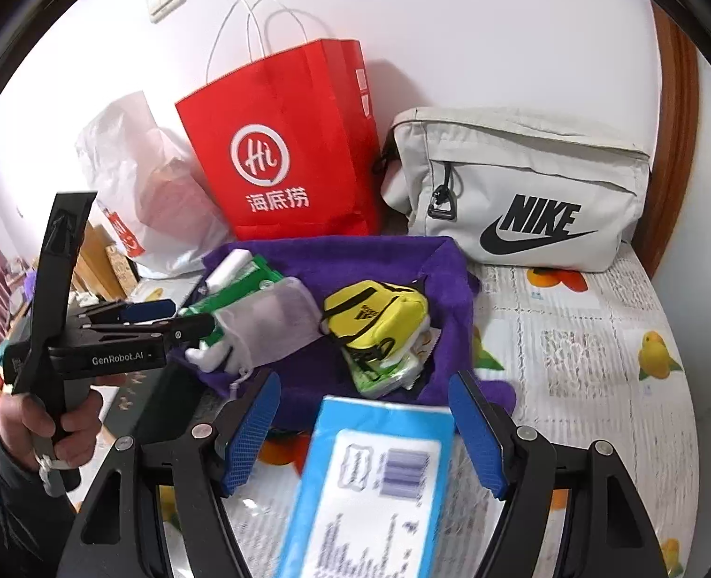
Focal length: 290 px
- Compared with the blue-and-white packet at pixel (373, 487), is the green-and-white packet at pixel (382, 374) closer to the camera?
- no
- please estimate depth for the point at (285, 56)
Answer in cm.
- 22 centimeters
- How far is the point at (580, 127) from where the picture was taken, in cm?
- 22 centimeters
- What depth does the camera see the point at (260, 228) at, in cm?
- 41 centimeters
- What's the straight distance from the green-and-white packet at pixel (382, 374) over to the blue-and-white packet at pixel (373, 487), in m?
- 0.10 meters
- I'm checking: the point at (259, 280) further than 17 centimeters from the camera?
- yes
